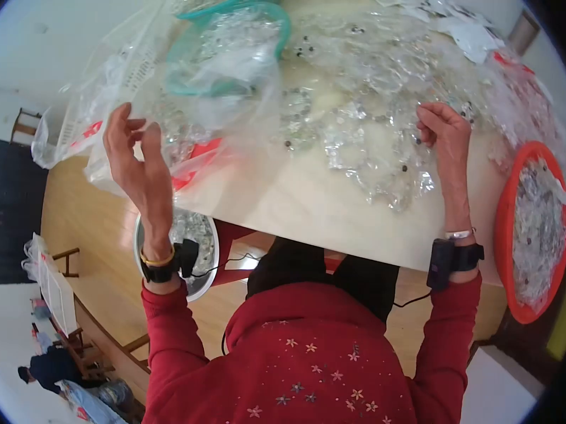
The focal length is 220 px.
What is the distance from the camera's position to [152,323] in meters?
0.26

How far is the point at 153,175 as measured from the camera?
7.47 inches

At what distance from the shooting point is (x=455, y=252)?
0.22 meters

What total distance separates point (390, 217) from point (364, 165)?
86mm

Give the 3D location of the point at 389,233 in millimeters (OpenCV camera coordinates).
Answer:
(159, 32, 295)

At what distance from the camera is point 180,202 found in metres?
0.36

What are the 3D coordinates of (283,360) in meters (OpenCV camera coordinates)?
(0.004, 0.188, 0.228)

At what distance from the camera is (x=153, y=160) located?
19.2 cm

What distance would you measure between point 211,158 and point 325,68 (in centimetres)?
24.5

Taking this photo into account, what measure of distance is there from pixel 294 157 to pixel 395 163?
0.514 ft

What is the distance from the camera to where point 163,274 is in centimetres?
26.9

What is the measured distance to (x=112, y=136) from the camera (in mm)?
155

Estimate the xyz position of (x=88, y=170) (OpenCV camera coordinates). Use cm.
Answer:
(-28.6, -6.2, 22.0)

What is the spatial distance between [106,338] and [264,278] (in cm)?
123.8

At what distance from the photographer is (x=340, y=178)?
0.31m

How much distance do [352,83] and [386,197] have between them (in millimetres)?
189

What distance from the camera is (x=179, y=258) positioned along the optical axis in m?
0.29
